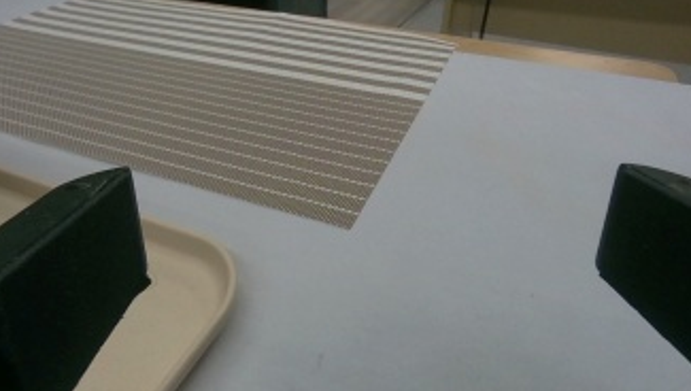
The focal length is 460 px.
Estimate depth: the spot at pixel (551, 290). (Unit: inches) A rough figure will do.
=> I'd estimate 8 inches.
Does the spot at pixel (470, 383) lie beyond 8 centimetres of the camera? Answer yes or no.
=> yes
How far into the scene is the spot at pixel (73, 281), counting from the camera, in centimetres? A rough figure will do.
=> Looks like 7 centimetres.
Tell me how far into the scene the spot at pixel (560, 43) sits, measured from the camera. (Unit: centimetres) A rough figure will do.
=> It's about 142 centimetres away.
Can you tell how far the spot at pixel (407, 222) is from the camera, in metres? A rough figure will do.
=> 0.24 metres or so.
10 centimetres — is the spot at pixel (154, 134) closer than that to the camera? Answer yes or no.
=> no
